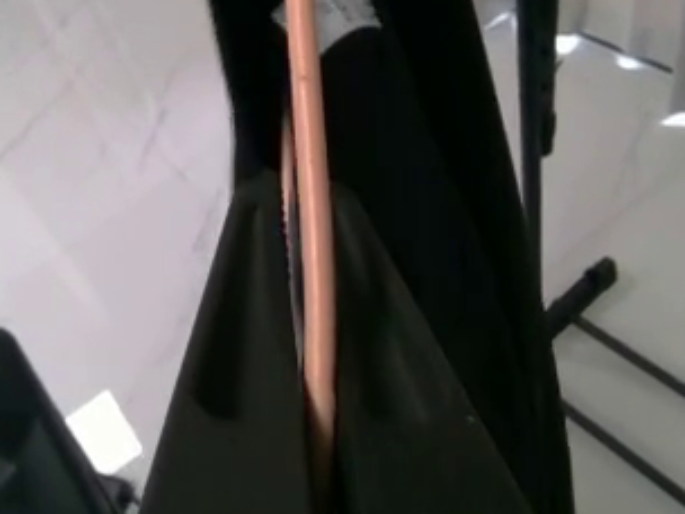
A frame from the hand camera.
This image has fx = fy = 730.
1. Based on this photo, what's the distance between the spot at (194, 131) and the spot at (95, 341)?
[1] 1.0 feet
[2] 0.7 feet
[3] 2.0 feet
[4] 1.4 feet
3
2. What's the depth to the spot at (661, 89)?
[1] 2.5 feet
[2] 3.6 feet
[3] 5.3 feet
3
3. Distance of the spot at (194, 131) from the lens?
[1] 3.4 feet
[2] 10.6 feet
[3] 6.0 feet
[4] 1.9 feet
3
4. Relative to the spot at (650, 409), how far back does the spot at (122, 57) sit?
[1] 4.7 feet
[2] 2.9 feet
[3] 7.8 feet
2
5. Given the spot at (629, 231) and the spot at (647, 404), return the one closer to the camera.
[1] the spot at (647, 404)
[2] the spot at (629, 231)
1
6. How far is it from the spot at (661, 89) over to the spot at (650, 409)?
[1] 1.3 feet
[2] 2.4 feet
2
7. Along the viewing direction, how far away is the spot at (95, 341)?
[1] 14.7 feet
[2] 4.9 feet
[3] 8.5 feet
[4] 25.4 feet
2
8. How far are the spot at (122, 57) and the spot at (629, 231) from each other?
[1] 3.4 feet
[2] 2.4 feet
[3] 1.7 feet
[4] 4.8 feet
4
